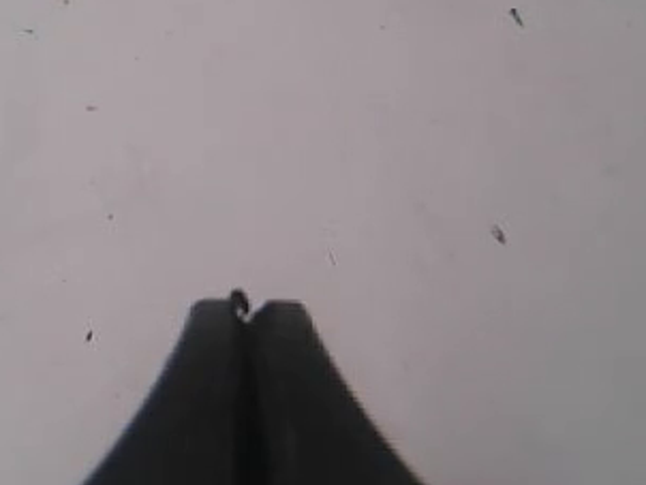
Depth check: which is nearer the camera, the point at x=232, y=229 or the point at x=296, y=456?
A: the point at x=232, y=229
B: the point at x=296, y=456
B
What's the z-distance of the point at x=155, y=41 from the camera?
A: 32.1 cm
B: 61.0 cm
A
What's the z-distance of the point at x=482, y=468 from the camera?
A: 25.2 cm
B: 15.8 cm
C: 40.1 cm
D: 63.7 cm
A
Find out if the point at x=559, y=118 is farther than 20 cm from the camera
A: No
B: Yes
B
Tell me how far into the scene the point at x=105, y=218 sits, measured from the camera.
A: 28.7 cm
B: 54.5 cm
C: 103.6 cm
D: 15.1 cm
A
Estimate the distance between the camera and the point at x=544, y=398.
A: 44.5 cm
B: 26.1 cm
B
